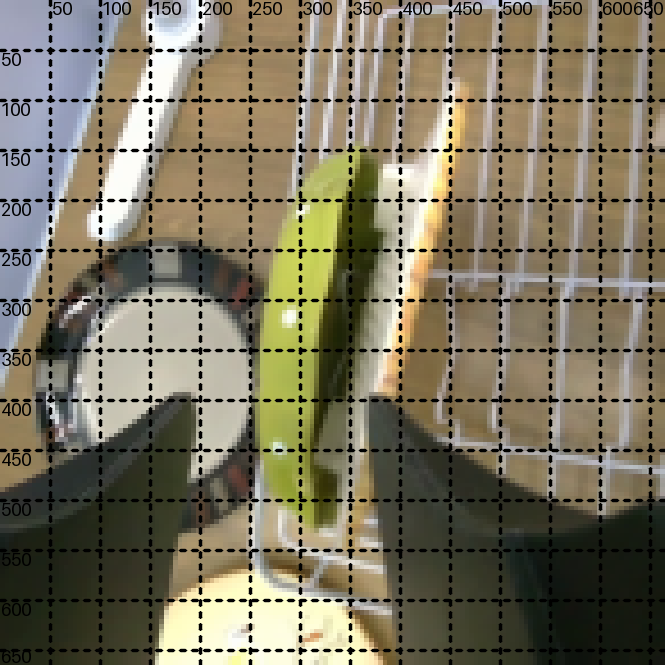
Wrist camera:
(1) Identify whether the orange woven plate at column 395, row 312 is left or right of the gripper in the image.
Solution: right
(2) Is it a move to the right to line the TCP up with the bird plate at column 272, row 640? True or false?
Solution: false
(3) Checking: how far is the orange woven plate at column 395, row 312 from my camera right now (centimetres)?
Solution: 18.2
